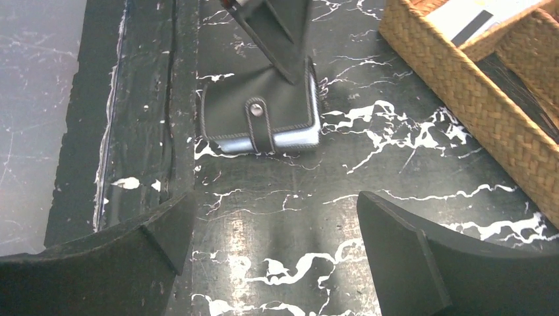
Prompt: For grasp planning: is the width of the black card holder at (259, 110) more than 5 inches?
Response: No.

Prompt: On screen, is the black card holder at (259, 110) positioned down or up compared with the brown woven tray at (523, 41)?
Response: Down.

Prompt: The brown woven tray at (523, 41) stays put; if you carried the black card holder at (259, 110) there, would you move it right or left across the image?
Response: Right.

